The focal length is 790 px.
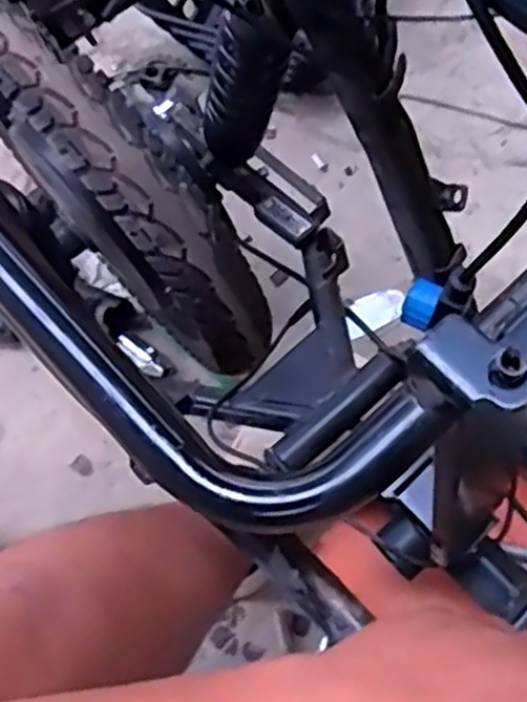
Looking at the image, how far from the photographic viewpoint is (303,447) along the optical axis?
0.583 m

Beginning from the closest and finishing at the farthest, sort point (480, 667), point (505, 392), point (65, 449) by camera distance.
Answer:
1. point (505, 392)
2. point (480, 667)
3. point (65, 449)

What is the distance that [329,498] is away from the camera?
0.731 feet

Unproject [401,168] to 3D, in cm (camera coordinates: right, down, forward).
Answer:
(8.5, -11.2, 46.9)

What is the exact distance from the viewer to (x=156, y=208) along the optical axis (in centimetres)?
57.4

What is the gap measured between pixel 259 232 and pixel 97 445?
315 millimetres

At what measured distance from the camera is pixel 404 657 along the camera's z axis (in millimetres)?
283

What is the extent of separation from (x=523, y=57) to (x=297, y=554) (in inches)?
30.88

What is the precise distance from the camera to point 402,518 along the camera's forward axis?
533 mm

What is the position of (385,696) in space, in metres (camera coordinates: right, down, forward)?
(0.042, 0.116, 0.266)

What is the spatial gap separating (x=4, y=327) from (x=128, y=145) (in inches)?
17.69

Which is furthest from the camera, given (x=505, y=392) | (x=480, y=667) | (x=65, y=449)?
(x=65, y=449)

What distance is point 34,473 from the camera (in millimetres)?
921

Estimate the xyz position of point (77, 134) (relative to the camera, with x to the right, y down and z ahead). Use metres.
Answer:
(-0.129, -0.153, 0.567)

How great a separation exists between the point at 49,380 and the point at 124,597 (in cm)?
52.9

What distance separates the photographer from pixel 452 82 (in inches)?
40.65

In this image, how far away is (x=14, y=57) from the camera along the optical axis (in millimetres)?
585

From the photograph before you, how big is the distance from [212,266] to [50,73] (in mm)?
176

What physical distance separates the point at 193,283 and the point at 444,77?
0.611 meters

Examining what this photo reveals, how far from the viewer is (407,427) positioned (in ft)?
0.742

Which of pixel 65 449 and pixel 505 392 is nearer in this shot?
pixel 505 392
